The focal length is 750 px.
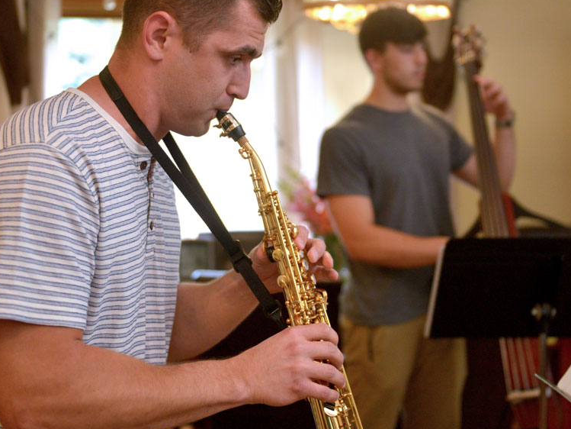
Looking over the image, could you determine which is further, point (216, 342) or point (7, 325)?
point (216, 342)

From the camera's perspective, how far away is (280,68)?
17.0 feet

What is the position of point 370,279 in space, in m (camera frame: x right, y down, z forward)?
(0.29, 0.22, 2.53)

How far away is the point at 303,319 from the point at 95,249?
455 mm

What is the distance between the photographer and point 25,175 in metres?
1.03

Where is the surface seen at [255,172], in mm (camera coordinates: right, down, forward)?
(-63, -87, 1538)

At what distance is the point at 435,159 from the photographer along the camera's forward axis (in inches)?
103

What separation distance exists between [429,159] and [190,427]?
2425mm

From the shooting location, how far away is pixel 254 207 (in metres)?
5.24

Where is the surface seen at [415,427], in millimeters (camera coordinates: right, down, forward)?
(450, 739, 2607)

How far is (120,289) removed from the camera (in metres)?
1.22

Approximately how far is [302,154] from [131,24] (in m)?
4.02

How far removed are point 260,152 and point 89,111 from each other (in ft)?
12.7

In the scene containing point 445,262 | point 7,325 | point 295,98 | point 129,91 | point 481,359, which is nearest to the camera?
point 7,325

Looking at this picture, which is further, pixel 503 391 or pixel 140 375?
pixel 503 391

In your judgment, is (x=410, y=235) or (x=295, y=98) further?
(x=295, y=98)

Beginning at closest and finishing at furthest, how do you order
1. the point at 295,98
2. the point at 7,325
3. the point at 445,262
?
the point at 7,325, the point at 445,262, the point at 295,98

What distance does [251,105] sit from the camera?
522 centimetres

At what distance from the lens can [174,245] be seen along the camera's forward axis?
147 centimetres

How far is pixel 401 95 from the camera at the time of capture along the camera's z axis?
2.65 m

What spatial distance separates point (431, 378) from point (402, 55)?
44.1 inches

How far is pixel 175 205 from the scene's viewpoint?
153cm

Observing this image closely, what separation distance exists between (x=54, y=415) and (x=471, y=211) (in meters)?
4.74
